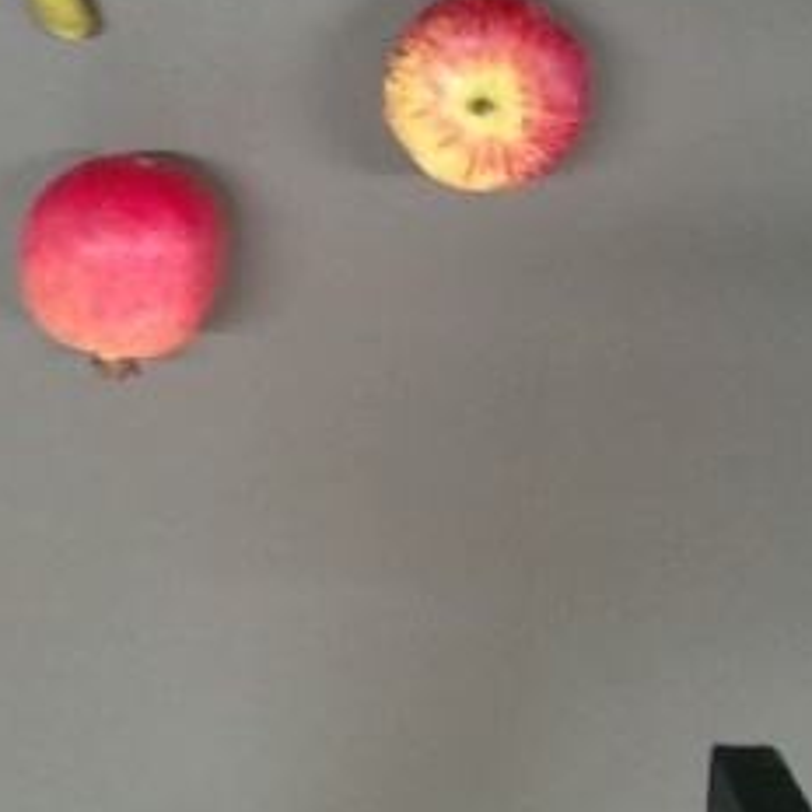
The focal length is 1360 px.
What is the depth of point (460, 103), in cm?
47.8
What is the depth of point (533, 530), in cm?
60.6
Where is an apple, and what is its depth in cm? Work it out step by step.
Location: (488, 92)
Endpoints: (413, 20), (557, 163)
Span in the image = sqrt((557 - 413)^2 + (163 - 20)^2) = 203 px
Real span ≈ 7.2 cm
Depth = focal length * real span / span in the image = 1360 * 7.2 / 203 = 48.2 cm
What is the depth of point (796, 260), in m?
0.559
